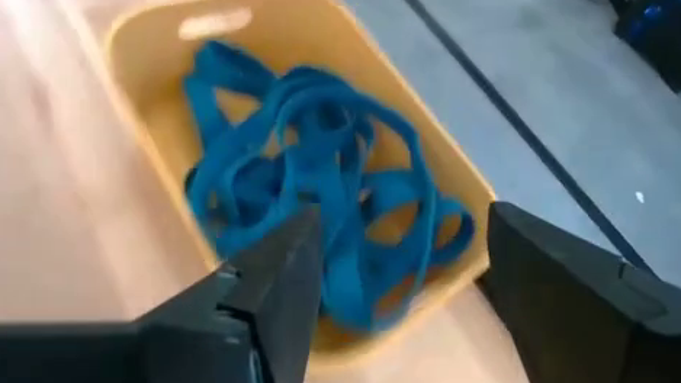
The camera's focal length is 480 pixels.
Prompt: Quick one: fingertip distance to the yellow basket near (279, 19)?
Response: 22.6 cm from the fingertips.

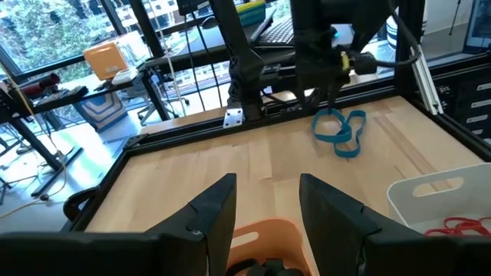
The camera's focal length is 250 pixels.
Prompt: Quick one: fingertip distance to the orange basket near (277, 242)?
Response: 22.1 cm from the fingertips.

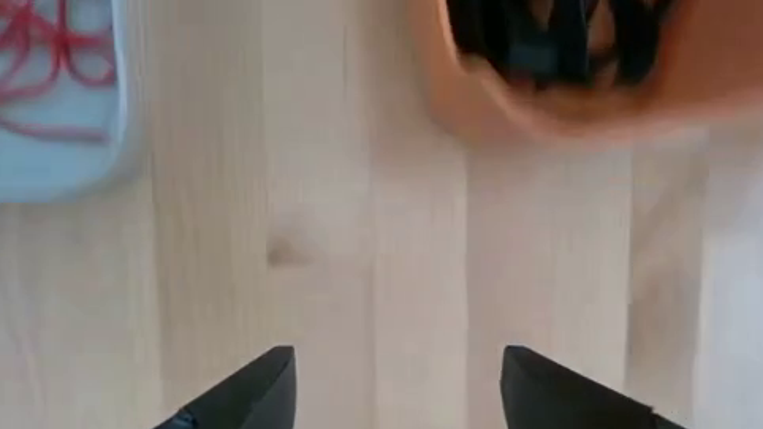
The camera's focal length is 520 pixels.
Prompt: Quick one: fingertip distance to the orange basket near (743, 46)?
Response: 21.8 cm from the fingertips.

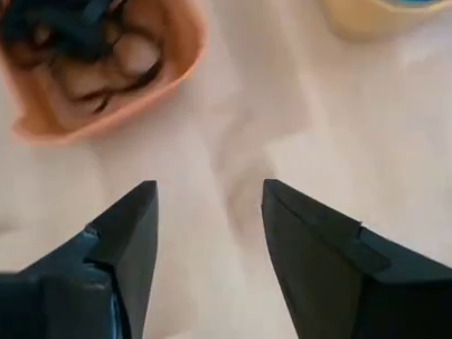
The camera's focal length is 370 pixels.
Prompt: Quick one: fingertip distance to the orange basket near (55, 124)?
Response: 22.5 cm from the fingertips.

